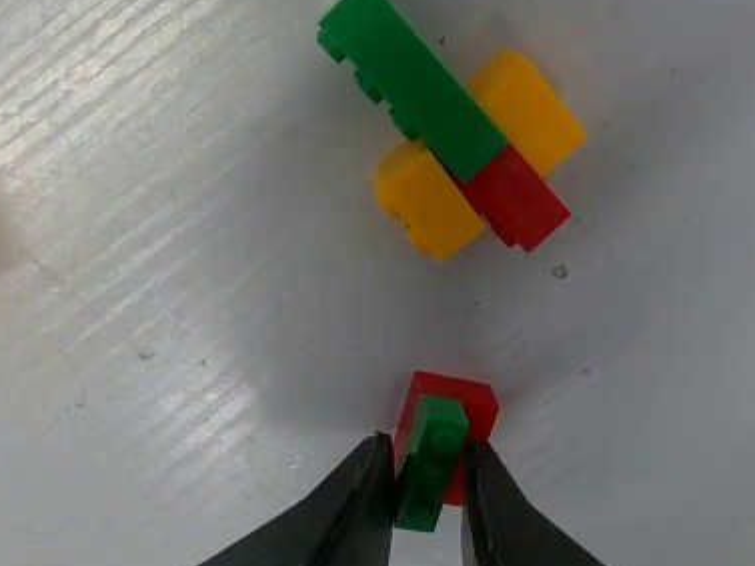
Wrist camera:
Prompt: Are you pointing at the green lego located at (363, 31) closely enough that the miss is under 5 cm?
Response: no

